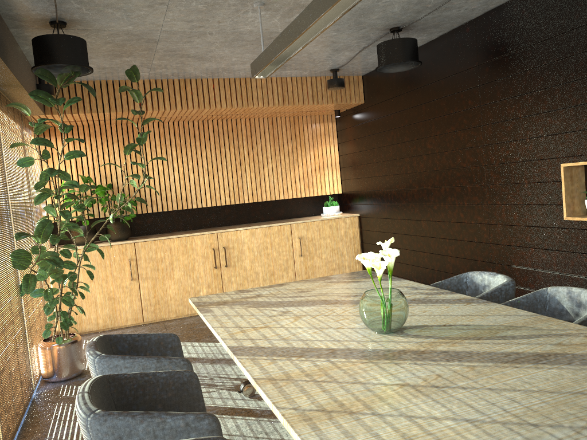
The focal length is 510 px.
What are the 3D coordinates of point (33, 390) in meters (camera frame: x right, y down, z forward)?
(-2.59, 1.70, 5.07)

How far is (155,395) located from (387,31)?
4.66 meters

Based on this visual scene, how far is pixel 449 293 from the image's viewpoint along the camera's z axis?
3.83 metres

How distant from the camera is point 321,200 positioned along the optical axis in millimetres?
9354

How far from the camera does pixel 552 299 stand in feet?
12.2

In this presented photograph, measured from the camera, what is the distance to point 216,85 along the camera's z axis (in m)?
7.31

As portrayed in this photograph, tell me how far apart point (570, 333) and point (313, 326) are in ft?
4.82

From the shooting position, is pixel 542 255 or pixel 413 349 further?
pixel 542 255

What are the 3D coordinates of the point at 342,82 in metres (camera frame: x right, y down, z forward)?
(0.71, -2.01, 7.39)

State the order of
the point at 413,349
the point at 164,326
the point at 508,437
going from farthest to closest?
the point at 164,326 > the point at 413,349 > the point at 508,437

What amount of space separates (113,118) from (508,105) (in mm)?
5248

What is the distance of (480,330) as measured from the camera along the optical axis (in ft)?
9.48

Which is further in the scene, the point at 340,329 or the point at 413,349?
the point at 340,329

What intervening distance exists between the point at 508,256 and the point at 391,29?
2805 mm

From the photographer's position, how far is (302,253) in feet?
27.5

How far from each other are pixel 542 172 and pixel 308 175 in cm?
466

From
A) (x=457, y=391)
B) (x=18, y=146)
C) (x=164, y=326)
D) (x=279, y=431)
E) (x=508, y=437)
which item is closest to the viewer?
(x=508, y=437)

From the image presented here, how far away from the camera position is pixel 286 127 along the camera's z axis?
29.2 feet

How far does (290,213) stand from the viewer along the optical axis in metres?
9.16

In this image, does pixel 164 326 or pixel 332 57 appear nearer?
pixel 332 57

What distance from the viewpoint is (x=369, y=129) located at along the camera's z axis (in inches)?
317

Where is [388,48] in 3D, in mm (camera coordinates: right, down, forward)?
(1039, -1869, 5535)

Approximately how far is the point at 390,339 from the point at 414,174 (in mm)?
4473
